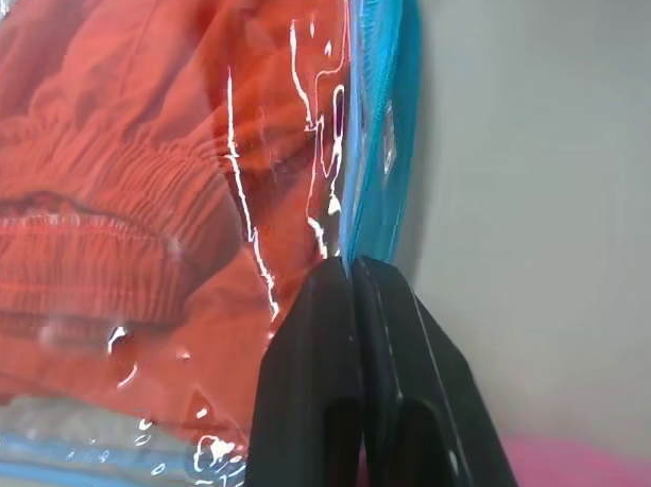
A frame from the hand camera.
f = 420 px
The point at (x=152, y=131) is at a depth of 147 millimeters.
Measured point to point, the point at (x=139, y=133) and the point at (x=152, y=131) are 6 millimeters apart.
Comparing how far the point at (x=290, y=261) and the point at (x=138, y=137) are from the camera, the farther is the point at (x=138, y=137).
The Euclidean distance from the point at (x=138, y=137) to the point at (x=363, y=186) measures 96 millimeters.
